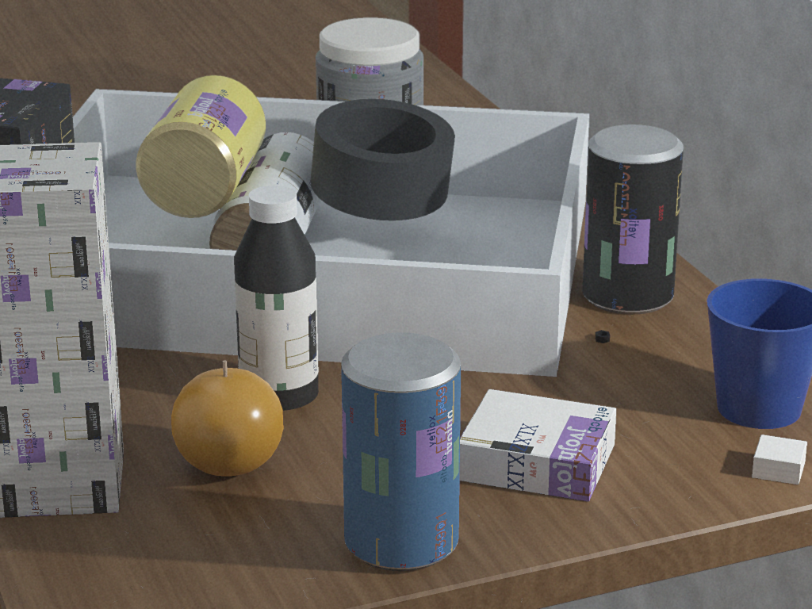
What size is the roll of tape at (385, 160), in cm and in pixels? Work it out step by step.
Actual span ≈ 10.2 cm
Edges: (313, 151), (450, 168)
Apparent span = √((450 − 313)² + (168 − 151)²) = 138 px
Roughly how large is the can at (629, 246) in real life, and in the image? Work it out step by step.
Actual span ≈ 13.3 cm
Edges: (625, 313), (637, 125)
Apparent span = √((637 − 625)² + (313 − 125)²) = 188 px
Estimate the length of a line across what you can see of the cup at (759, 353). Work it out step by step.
Actual span ≈ 9.9 cm
Edges: (759, 278), (759, 428)
Apparent span = 428 − 278 = 150 px
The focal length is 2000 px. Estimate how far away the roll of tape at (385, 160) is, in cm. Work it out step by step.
Distance = focal length × actual span / apparent span = 2000 × 10.2 / 138 = 147.8 cm
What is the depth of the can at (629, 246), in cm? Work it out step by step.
Distance = focal length × actual span / apparent span = 2000 × 13.3 / 188 = 141.5 cm
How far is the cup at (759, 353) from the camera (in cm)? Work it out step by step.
Distance = focal length × actual span / apparent span = 2000 × 9.9 / 150 = 132.0 cm
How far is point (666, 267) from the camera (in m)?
1.414
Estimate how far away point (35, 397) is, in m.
1.149
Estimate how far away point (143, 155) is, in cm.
143.4
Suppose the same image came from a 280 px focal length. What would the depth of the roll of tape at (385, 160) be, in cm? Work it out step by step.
Distance = focal length × actual span / apparent span = 280 × 10.2 / 138 = 20.7 cm
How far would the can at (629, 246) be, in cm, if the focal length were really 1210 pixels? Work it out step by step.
Distance = focal length × actual span / apparent span = 1210 × 13.3 / 188 = 85.6 cm
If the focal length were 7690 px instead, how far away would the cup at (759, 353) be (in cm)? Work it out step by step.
Distance = focal length × actual span / apparent span = 7690 × 9.9 / 150 = 507.5 cm
